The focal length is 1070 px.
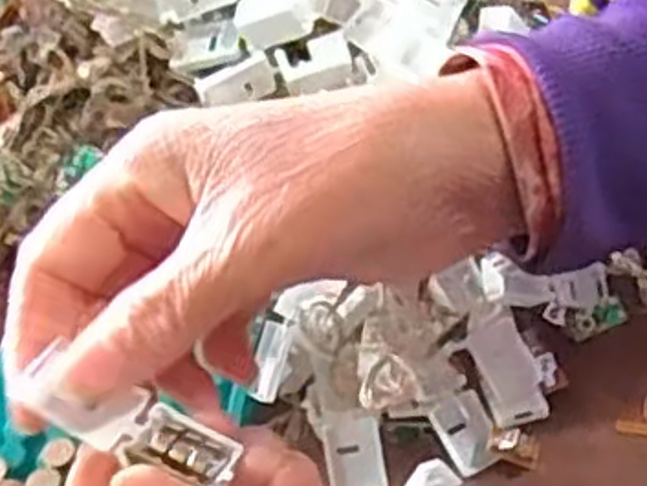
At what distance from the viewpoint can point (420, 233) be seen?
0.274 metres

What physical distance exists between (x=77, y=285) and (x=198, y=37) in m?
0.155

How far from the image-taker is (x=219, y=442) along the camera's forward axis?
0.274 meters

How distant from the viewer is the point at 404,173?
0.853ft

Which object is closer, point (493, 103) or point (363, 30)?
point (493, 103)

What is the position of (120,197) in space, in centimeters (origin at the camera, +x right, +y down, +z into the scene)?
(-4.9, -1.0, 27.7)

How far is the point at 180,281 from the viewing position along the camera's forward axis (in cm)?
26.2

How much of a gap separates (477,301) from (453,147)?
137 millimetres

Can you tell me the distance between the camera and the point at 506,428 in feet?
1.206

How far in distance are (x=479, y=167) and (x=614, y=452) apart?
0.496ft

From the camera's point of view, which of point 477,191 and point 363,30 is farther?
point 363,30

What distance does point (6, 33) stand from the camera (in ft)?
1.377

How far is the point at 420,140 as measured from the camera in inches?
10.30

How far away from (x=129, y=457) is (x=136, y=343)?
3.0cm

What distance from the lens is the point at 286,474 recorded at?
0.269 meters

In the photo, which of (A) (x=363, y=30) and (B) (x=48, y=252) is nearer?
(B) (x=48, y=252)

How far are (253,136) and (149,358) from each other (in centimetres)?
5.9

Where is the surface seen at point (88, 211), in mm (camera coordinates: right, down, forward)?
(-57, -7, 280)

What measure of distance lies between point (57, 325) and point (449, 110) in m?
0.112

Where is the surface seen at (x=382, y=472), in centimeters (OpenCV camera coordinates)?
(2.0, 8.0, 36.8)

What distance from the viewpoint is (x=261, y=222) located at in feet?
0.843
